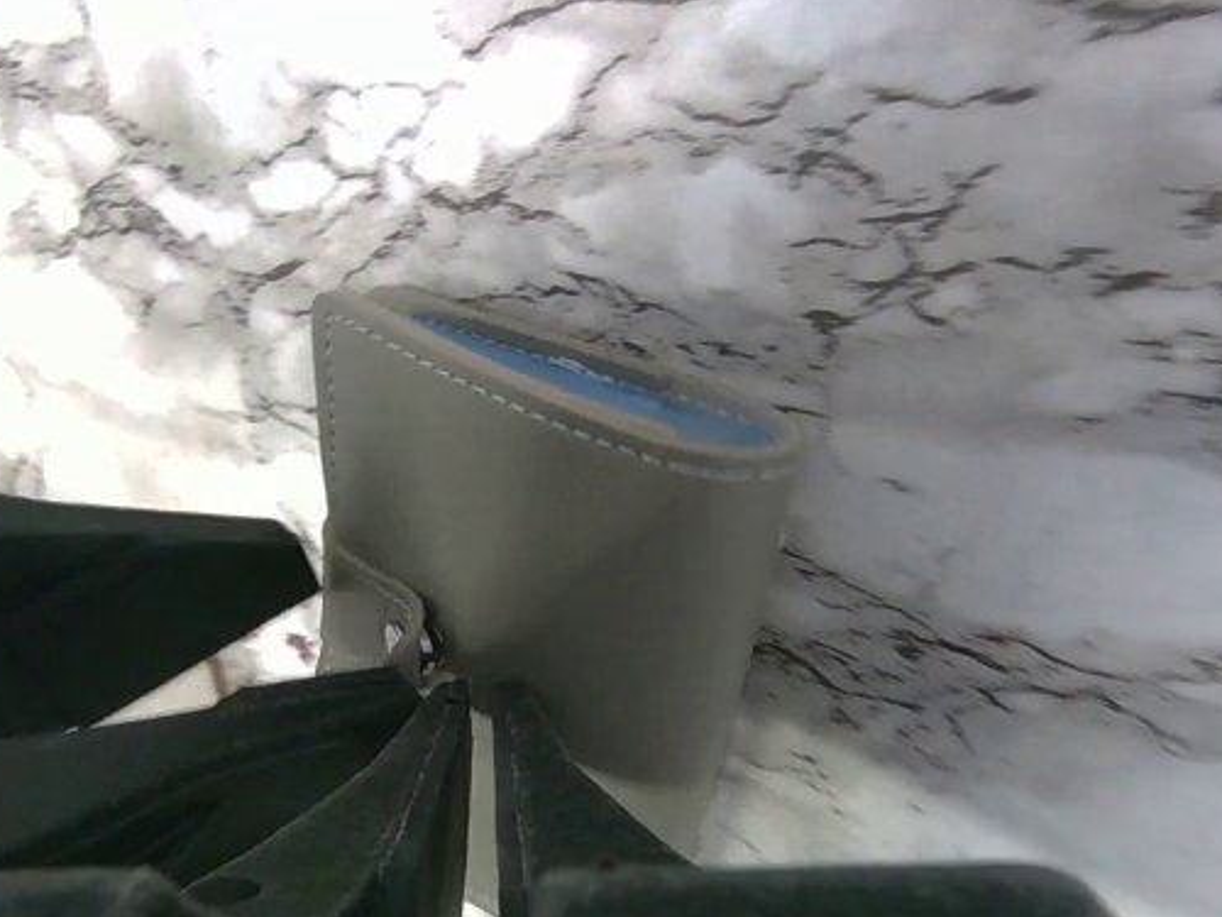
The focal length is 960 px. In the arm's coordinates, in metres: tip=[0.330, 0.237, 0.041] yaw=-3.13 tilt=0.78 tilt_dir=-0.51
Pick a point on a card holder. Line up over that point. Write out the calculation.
Card holder: pixel (556, 509)
Spot straight below the gripper: (584, 631)
Gap right in the image: about 0.014 m (measured in the arm's xy plane; from this camera angle, the point appears left of the landing spot)
Gap up in the image: about 0.037 m
Image right, in the arm's axes = (cos(yaw), sin(yaw)) = (cos(-3.13), sin(-3.13)) = (-1.000, -0.012)
Image up, in the arm's axes = (-sin(yaw), cos(yaw)) = (0.012, -1.000)
Move = gap right * image right + gap up * image up = 0.014 * (-1.000, -0.012) + 0.037 * (0.012, -1.000) = (-0.014, -0.037) m
Goal = tip + move = (0.330, 0.237) + (-0.014, -0.037) = (0.316, 0.200) m
Length of the move = sqrt((-0.014)^2 + (-0.037)^2) = 0.040 m
Lined up already (within 0.02 m)? 0.040 >= 0.02, so no
